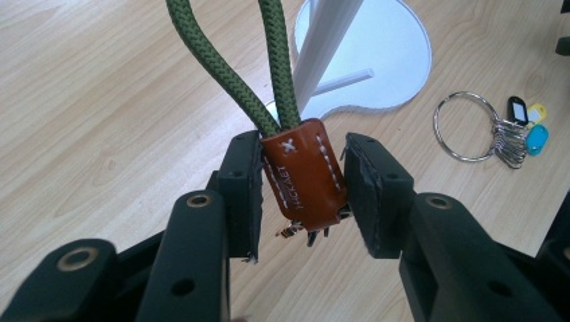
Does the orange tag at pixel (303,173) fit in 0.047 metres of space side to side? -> Yes.
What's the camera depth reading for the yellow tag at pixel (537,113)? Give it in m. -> Roughly 0.369 metres.
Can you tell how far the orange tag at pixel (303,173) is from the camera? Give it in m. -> Roughly 0.102 metres.
